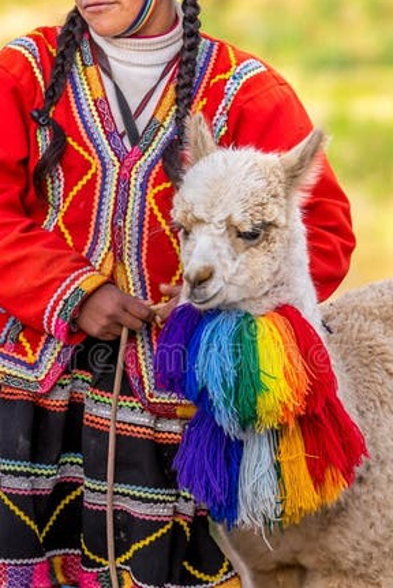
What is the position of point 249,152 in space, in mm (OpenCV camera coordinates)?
(99, -267, 6563)

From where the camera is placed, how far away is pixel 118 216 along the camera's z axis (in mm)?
6858

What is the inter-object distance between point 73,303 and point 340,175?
94.0 ft

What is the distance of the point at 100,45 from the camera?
6961 mm

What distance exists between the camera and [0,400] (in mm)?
6938

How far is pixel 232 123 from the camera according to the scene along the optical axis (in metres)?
6.99

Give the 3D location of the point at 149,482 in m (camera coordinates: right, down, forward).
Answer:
(-0.09, 0.37, 6.84)

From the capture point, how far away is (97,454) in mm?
6898

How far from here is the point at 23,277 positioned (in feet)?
21.7

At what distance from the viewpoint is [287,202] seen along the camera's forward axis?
6.55 meters

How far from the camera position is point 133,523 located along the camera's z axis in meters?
6.87

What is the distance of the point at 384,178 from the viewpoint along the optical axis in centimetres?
3521

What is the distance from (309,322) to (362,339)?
802 mm

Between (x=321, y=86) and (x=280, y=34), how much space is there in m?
2.29

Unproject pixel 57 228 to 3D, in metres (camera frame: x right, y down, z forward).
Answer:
(-0.27, -0.13, 6.90)

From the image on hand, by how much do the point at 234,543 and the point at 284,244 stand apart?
2.74 ft

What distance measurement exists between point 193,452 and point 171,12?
1.01 metres

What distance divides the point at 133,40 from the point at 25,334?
626 mm
